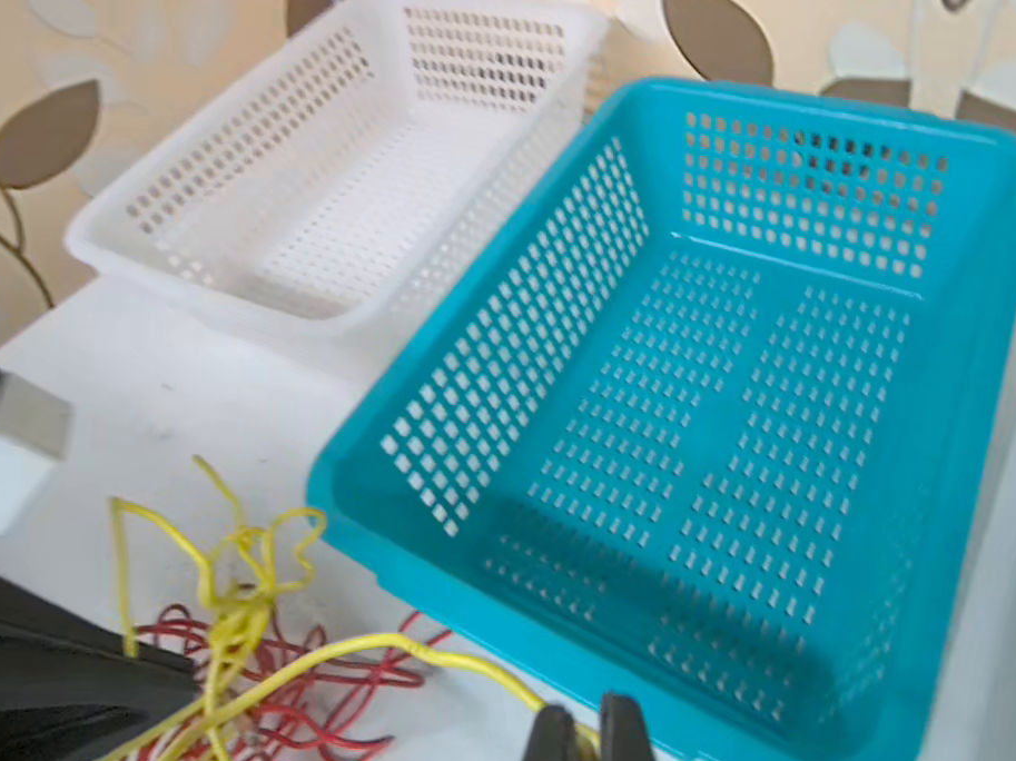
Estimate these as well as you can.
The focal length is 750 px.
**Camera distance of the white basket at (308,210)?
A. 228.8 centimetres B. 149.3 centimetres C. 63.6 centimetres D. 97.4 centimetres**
C

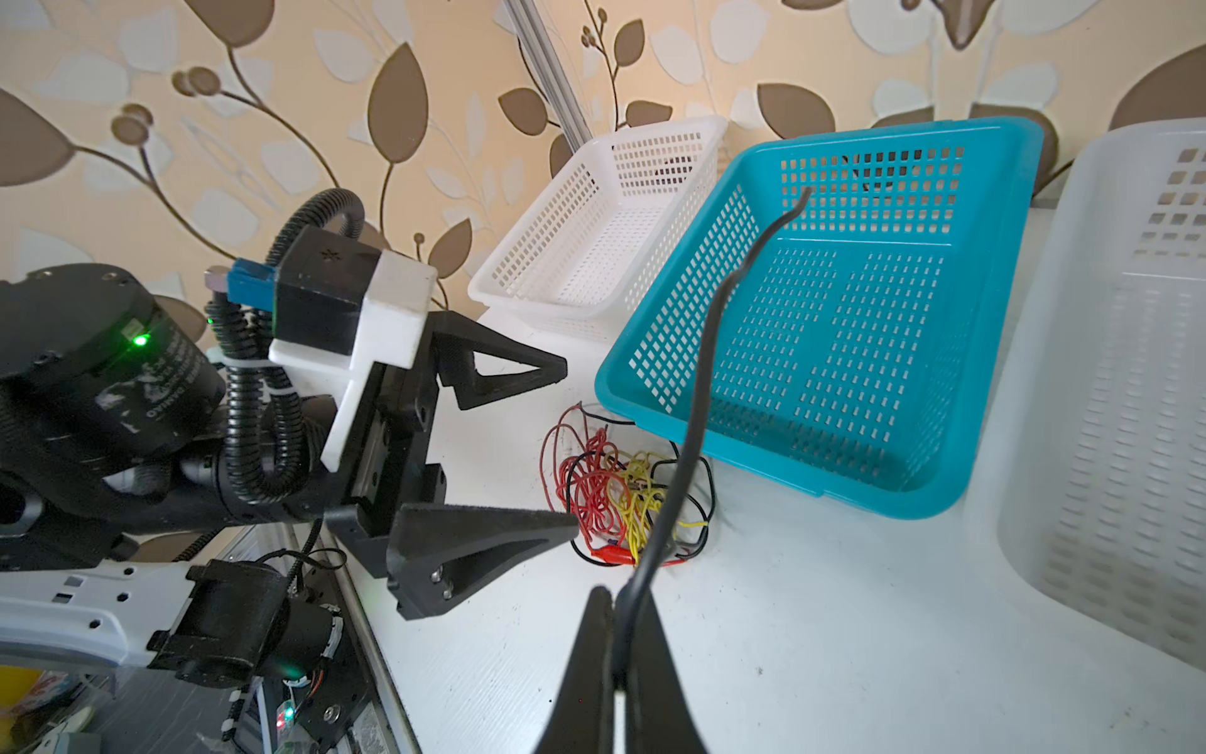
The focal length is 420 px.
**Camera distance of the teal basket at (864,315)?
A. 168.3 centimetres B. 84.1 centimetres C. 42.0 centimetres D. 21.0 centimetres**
C

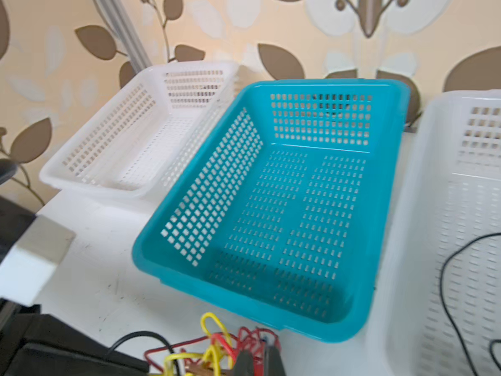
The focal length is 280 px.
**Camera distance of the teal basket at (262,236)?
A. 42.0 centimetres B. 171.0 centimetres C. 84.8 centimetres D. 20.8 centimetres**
A

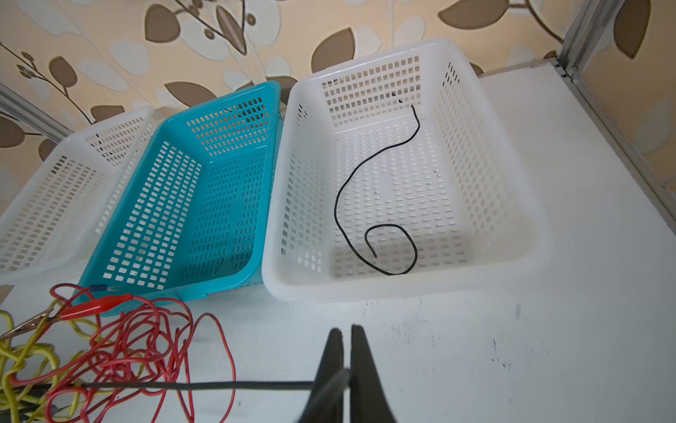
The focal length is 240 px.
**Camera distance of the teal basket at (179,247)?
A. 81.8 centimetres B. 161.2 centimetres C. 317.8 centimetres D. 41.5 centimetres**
D

